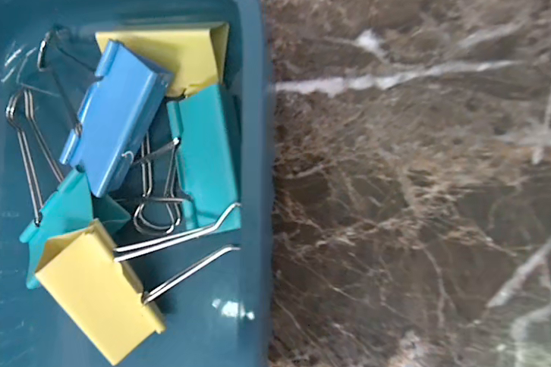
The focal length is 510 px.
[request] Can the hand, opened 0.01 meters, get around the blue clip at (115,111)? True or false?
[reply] false
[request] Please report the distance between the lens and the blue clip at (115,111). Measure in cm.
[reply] Around 20.2 centimeters.
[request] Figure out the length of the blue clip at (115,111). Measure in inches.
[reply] 1.9 inches end to end.
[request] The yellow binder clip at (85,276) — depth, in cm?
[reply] About 19.6 centimeters.
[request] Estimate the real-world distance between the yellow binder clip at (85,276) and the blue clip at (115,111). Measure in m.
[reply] They're about 0.061 meters apart.
